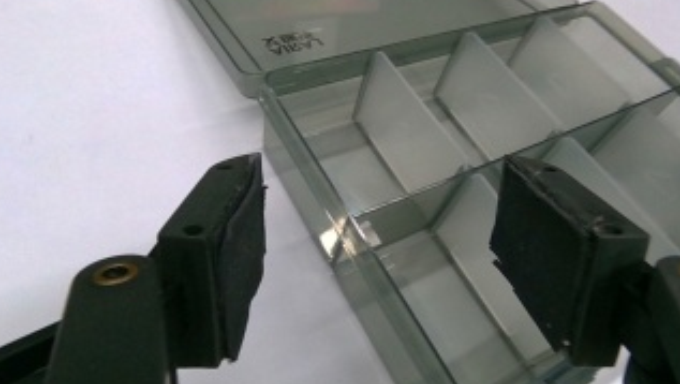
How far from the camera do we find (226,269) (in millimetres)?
79

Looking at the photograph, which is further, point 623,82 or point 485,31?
point 623,82

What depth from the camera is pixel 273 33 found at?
0.777 ft

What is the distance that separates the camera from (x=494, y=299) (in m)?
0.17

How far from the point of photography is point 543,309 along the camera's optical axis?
9.1 cm

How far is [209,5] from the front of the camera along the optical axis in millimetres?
241

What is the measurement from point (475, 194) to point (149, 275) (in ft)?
0.38

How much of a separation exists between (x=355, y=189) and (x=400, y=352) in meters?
0.07

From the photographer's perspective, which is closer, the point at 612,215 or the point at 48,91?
the point at 612,215

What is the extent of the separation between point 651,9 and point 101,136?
37.9 centimetres

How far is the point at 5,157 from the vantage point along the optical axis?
0.18 m

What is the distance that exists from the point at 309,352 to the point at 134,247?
72 mm

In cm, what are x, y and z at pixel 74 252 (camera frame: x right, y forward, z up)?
(-9.1, 16.1, -2.1)

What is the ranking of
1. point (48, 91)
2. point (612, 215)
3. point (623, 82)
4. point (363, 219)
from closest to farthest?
point (612, 215), point (363, 219), point (48, 91), point (623, 82)

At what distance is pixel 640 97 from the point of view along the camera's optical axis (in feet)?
0.77

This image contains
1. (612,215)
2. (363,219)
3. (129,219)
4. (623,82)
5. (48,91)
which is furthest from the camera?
(623,82)

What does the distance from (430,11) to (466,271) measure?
0.17 m

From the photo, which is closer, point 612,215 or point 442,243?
point 612,215

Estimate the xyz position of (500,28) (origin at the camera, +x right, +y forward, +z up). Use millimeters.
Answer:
(77, 219, 78)

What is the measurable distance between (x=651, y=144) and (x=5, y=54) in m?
0.28

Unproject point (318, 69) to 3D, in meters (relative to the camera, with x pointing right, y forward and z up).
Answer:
(-0.008, 0.180, 0.047)

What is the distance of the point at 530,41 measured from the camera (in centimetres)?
23.2

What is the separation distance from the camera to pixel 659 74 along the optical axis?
228mm
